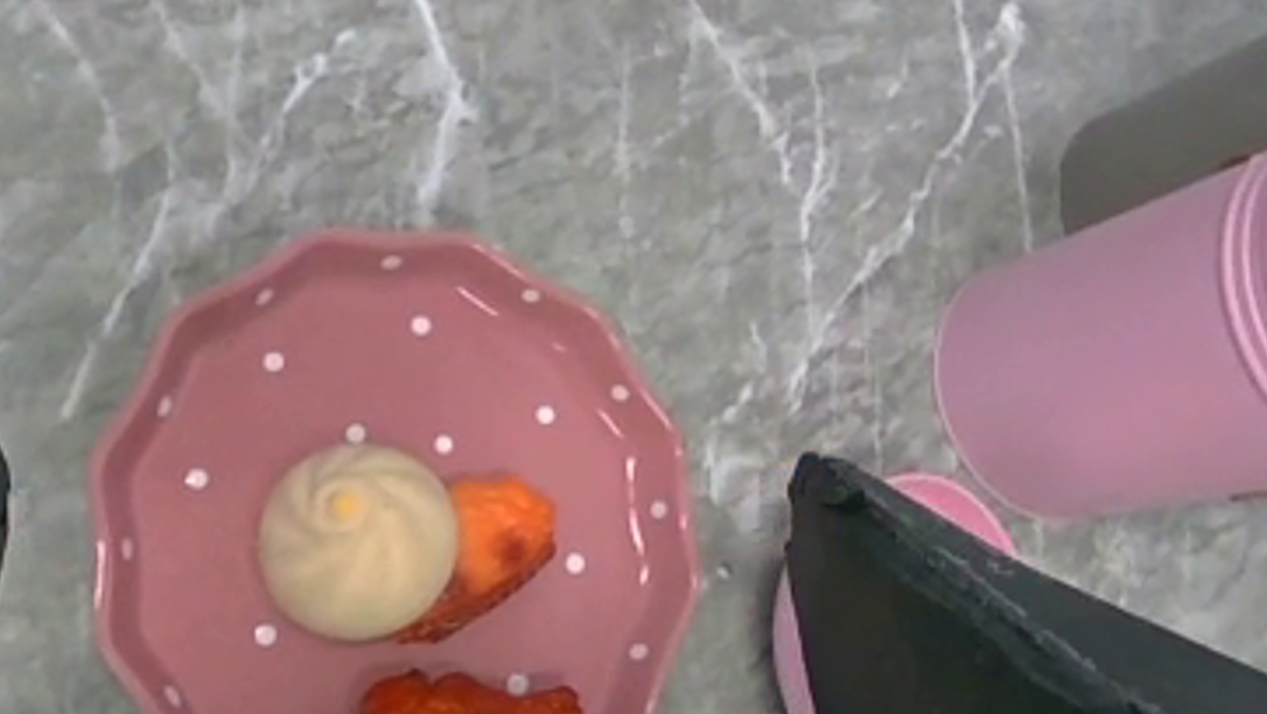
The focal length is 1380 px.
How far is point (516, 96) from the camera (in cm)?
50.1
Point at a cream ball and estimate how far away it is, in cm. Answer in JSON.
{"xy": [362, 526], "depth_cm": 38.5}
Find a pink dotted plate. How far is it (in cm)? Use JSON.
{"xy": [407, 341], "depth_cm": 45.3}
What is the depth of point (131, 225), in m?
0.44
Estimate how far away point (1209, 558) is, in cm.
55.4
